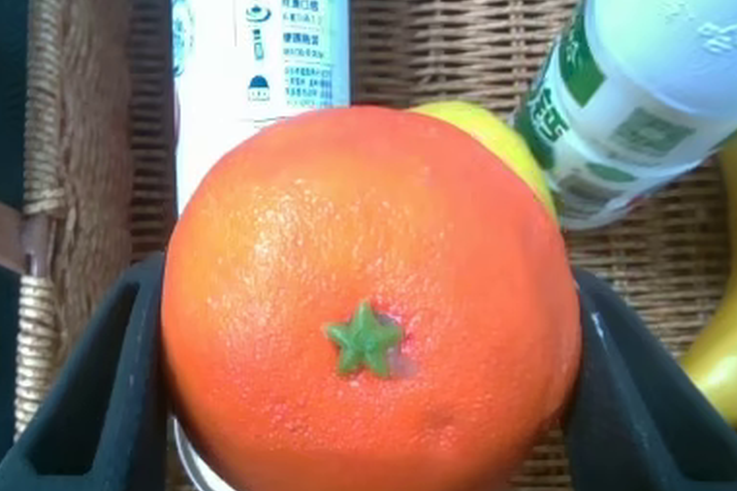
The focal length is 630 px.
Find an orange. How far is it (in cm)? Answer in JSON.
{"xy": [369, 303], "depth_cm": 9.0}
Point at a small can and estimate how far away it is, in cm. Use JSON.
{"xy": [262, 2], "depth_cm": 15.7}
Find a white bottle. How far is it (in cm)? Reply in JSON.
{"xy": [701, 37], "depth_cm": 11.8}
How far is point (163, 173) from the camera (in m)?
0.236
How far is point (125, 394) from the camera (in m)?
0.093
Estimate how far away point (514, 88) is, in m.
0.235
